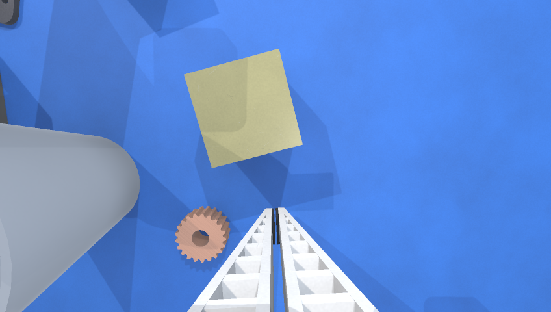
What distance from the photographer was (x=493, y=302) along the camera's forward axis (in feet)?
0.571

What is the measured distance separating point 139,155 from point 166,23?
8.5cm

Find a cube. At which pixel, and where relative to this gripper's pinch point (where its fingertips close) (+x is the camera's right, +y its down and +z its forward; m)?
(244, 108), offset (-0.014, -0.063, -0.039)

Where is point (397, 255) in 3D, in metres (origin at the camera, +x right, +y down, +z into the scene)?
(0.086, 0.070, 0.169)

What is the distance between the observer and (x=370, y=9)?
0.149 metres

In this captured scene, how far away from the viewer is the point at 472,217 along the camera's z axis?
166 mm

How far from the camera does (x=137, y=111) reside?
156 mm

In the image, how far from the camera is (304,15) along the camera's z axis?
149mm

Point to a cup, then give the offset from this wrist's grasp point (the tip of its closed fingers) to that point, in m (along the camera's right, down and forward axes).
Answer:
(56,205), offset (-0.081, -0.023, -0.062)

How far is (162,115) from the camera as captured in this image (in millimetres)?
156

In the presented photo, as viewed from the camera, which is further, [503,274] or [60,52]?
[503,274]

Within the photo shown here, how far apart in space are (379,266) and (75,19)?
255 mm

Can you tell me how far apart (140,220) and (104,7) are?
0.446 feet

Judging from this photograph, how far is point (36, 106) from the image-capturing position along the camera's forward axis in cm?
15.5

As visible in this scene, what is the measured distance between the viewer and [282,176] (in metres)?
0.162

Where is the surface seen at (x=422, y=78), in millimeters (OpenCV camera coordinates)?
(94, -49, 154)

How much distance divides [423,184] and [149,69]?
0.194m

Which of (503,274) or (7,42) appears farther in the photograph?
(503,274)

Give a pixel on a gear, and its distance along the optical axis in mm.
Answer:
(199, 241), 158 mm
